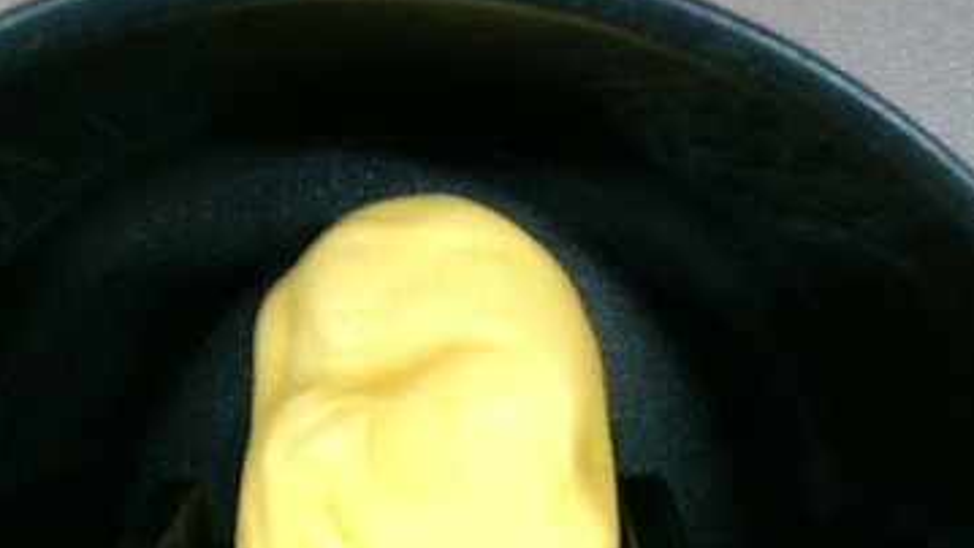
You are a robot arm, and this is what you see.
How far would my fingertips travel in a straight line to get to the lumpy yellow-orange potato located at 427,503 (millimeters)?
40 mm.
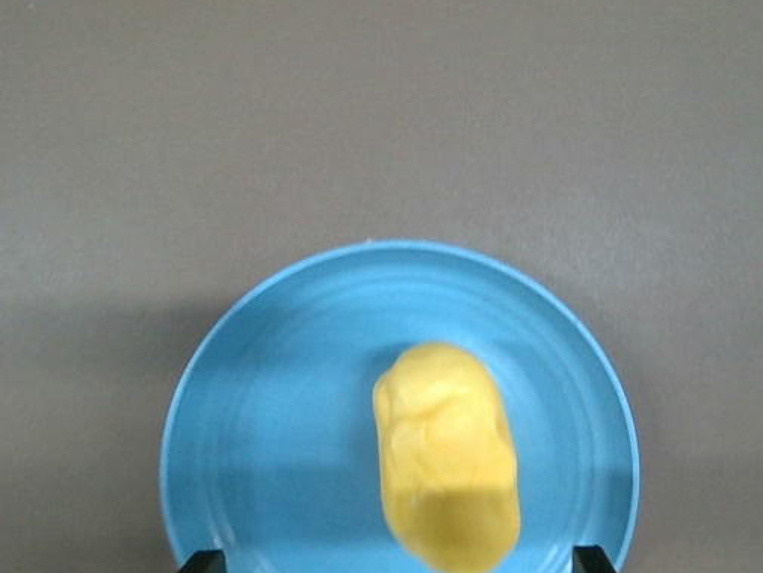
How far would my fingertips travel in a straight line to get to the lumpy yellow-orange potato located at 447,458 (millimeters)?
53 mm.
